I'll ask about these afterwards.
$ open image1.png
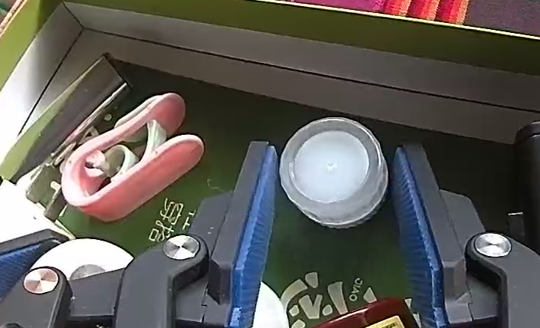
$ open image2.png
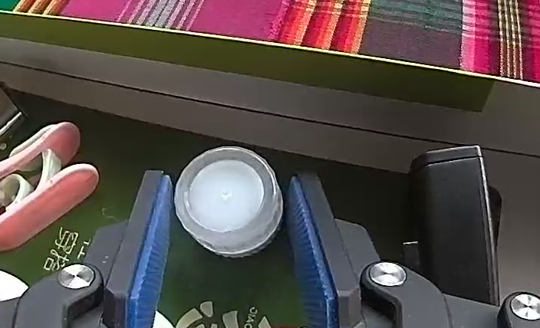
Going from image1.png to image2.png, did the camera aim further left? No.
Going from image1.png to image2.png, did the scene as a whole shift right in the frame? No.
